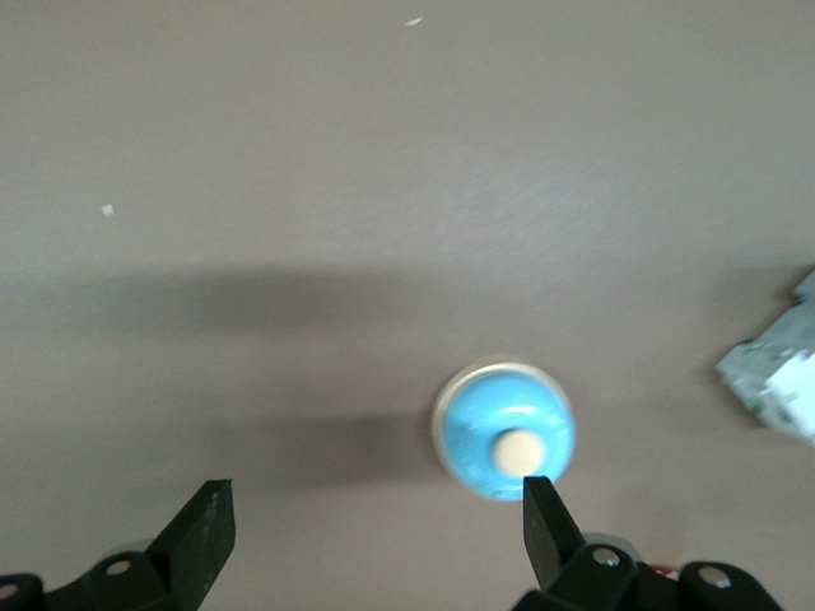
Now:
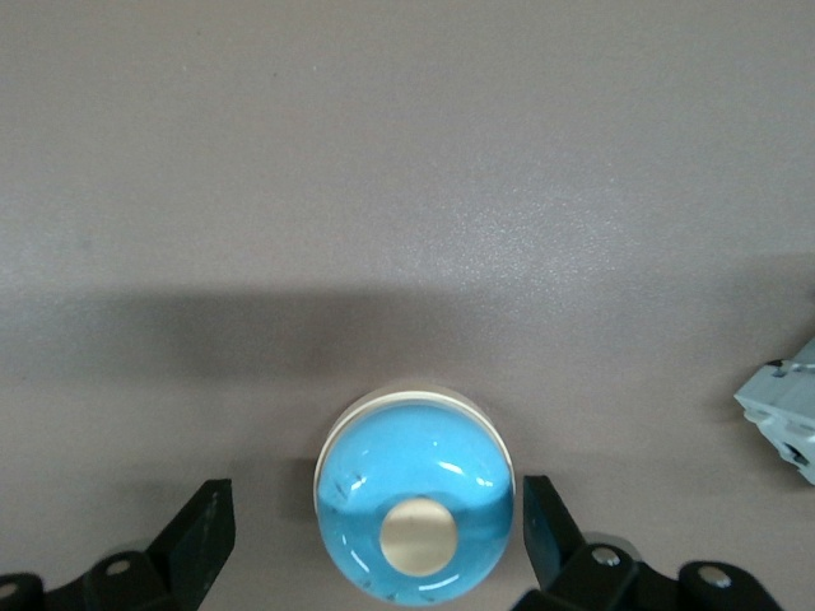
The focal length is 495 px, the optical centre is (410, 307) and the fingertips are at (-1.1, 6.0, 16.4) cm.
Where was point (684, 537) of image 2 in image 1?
[678, 461]
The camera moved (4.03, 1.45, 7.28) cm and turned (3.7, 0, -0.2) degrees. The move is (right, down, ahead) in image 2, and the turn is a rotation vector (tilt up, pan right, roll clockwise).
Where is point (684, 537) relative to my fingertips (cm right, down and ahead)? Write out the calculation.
Same point in image 1: (678, 461)
Lens distortion: small
Corrected for the turn = (678, 461) rotated by (-3.7, 0, 0.2) degrees = (683, 498)
Shift in y = 498 - 537 = -39 px
Pixels from centre = 498 - 307 = 191 px
Depth = (focal length × move down - pixels from centre × move ahead) / shift = (495 × 1.45 - 191 × 7.28) / (-39) = (717.75 - 1390.48) / (-39) = -672.73 / (-39) = 17.2 cm
Right of the camera ≈ 9.7 cm
Down from the camera ≈ 8.1 cm
Offset = (right, down, depth) - fingertips = (9.7, 8.1, 17.2) - (-1.1, 6.0, 16.4) = (10.8, 2.1, 0.8) cm
If I closed now, would that point be between the fingertips? no
